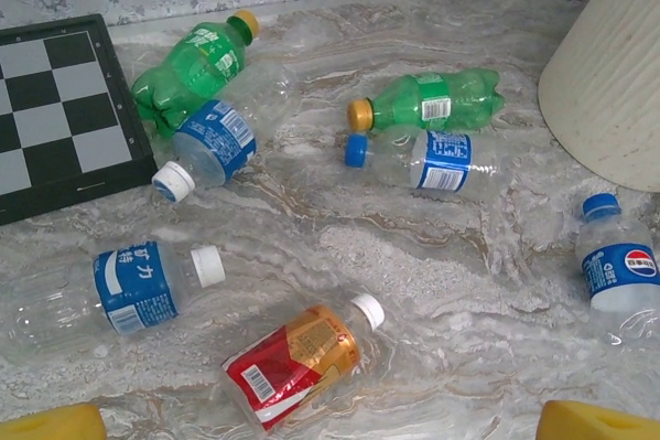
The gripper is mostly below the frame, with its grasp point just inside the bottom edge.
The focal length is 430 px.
Operator: I'd like the distance from the camera to the blue-labelled bottle located at (120,292). [mm] Roughly is fine. Number only.
Robot: 301
Operator: How far does the hand have to reach forward to get level with the blue-capped bottle located at (616,265), in mm? Roughly is fine. Number only.
Robot: 276
Operator: What's the horizontal offset of the red-and-gold-labelled bottle located at (291,364) from the tool tip in this view, in mm? Roughly is fine. Number only. Positive means right.
Robot: -18
Operator: What is the remaining forward travel for the fingers to reach the red-and-gold-labelled bottle located at (291,364), in mm? Roughly is fine. Number only.
Robot: 172
Operator: What's the left-right separation from the fingertips to the blue-capped bottle located at (616,265), in mm? Roughly is fine. Number only. Positive means right.
Robot: +264
